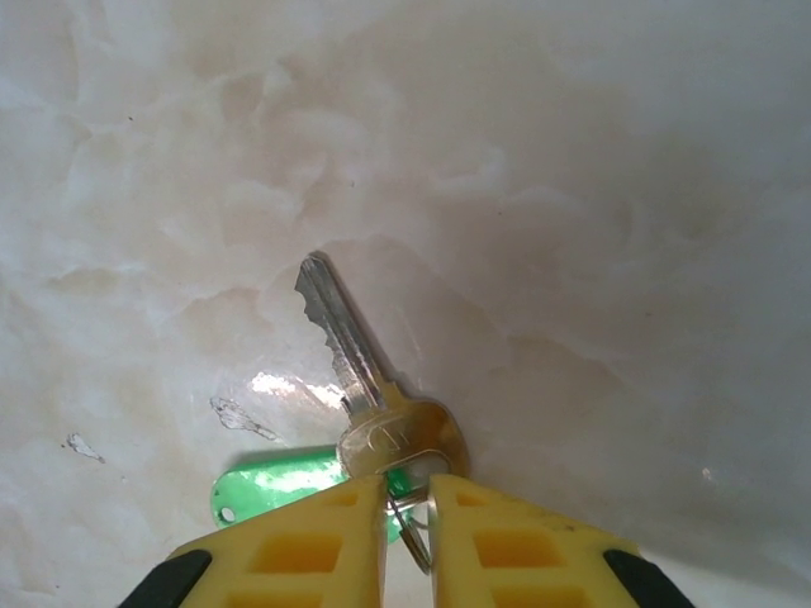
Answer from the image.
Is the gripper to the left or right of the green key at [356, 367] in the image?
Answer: Right.
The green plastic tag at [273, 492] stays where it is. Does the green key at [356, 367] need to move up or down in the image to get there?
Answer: Down.
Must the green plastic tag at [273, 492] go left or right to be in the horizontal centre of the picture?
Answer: Right.
